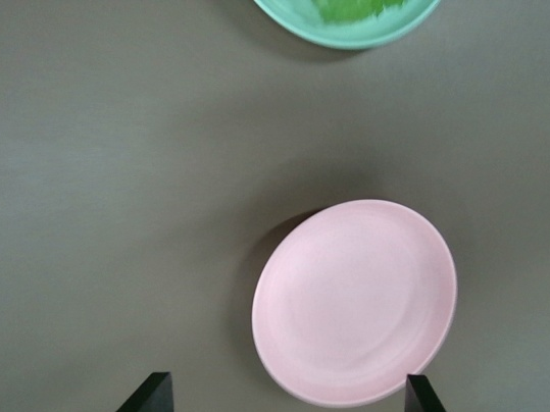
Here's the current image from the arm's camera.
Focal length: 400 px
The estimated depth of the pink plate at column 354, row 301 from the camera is 15.3 inches.
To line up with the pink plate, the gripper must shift right.
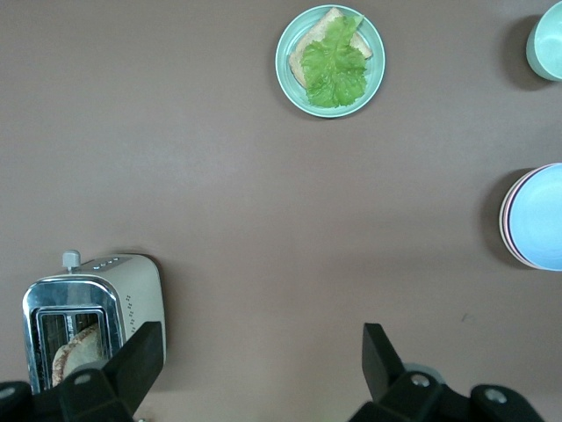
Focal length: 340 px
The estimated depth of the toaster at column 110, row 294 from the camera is 20.1 inches.
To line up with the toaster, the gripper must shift left.
